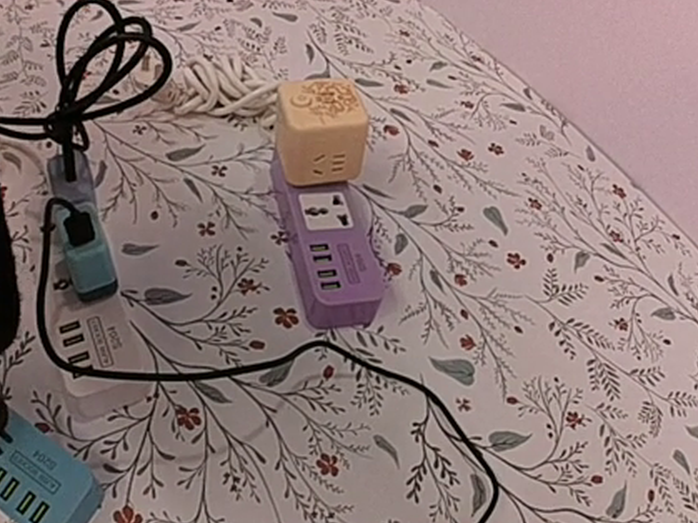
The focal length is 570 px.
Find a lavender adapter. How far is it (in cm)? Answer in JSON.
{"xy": [337, 267], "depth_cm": 37.4}
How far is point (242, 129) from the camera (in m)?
0.471
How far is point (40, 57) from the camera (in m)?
0.473
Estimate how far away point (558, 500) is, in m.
0.349
